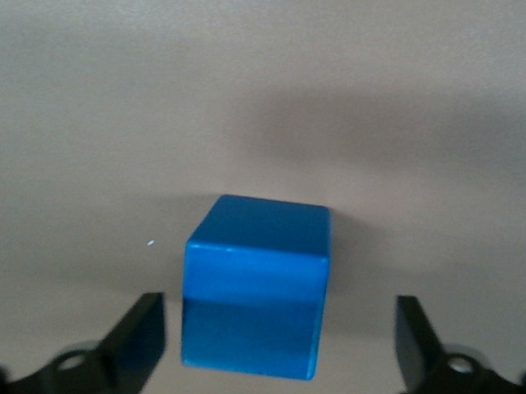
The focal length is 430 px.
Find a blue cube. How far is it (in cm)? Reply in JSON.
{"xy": [254, 284], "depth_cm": 14.0}
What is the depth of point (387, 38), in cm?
16.7
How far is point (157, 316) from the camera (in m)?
0.144
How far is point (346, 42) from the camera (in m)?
0.168
